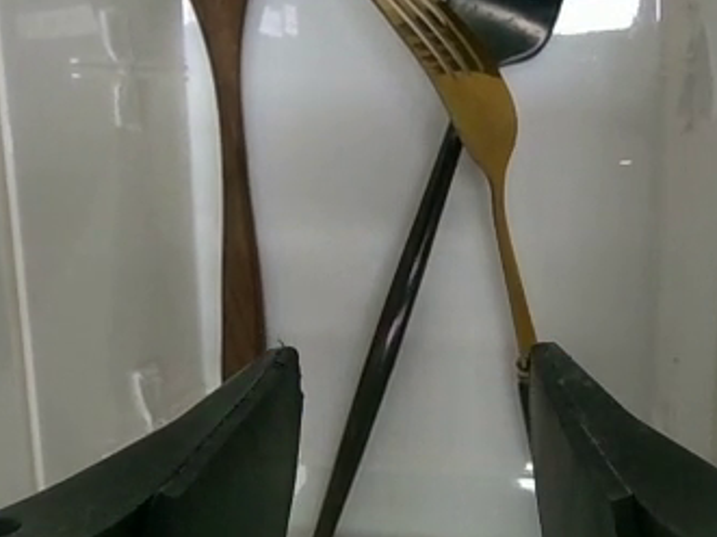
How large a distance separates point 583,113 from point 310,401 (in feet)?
0.34

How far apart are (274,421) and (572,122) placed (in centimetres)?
11.6

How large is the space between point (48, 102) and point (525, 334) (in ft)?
0.40

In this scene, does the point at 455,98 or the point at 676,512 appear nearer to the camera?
the point at 676,512

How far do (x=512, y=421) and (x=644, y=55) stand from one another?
99 mm

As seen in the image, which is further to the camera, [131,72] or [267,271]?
[267,271]

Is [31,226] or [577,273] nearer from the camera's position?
[31,226]

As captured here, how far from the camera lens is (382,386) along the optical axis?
22.7 cm

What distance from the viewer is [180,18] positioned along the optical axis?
22.0cm

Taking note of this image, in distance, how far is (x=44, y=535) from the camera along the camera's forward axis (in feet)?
0.24

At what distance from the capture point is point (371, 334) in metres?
0.23

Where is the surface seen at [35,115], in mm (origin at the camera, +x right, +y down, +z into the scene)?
(-61, -29, 167)

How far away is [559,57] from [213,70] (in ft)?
0.28

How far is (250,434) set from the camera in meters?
0.12

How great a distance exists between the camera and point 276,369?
132 millimetres

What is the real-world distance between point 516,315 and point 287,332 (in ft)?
0.20

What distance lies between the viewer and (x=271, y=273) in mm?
231

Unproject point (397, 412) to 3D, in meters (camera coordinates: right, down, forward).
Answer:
(0.011, 0.039, 0.231)

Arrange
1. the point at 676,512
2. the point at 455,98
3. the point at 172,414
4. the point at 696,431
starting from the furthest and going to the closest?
the point at 172,414, the point at 455,98, the point at 696,431, the point at 676,512

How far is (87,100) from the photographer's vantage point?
0.602 feet

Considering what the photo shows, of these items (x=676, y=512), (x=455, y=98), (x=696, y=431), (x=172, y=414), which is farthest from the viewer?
(x=172, y=414)

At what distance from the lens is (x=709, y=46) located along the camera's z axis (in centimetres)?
14.6

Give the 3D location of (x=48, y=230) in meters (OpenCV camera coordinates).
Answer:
(-0.060, -0.007, 0.173)
